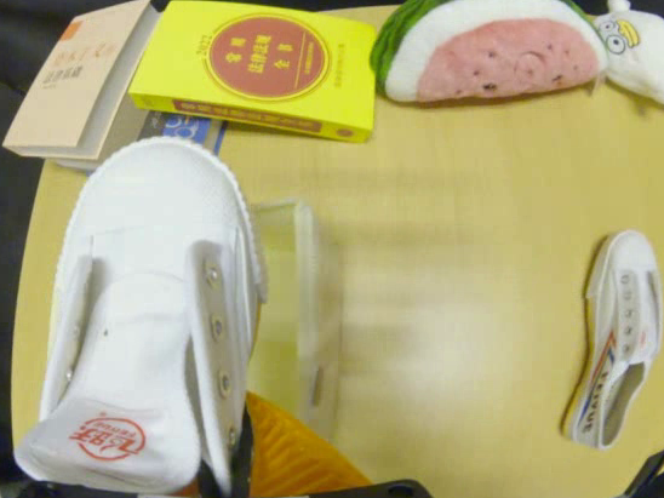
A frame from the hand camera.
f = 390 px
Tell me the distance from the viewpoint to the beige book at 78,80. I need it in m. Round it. 0.36
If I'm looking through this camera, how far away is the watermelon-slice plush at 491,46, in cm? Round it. 32
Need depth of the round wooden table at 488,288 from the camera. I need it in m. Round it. 0.37
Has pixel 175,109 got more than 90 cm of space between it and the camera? No.
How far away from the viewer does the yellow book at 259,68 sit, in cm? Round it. 37
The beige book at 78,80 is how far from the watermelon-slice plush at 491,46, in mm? 482
